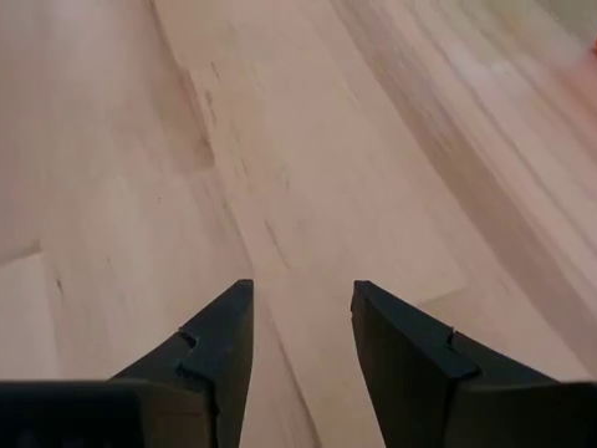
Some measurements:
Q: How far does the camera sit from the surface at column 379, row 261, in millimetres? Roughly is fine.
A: 198 mm, roughly.
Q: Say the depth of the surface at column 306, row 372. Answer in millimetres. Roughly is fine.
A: 172 mm.
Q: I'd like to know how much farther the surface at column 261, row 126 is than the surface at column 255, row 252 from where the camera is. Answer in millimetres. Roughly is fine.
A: 34 mm behind.
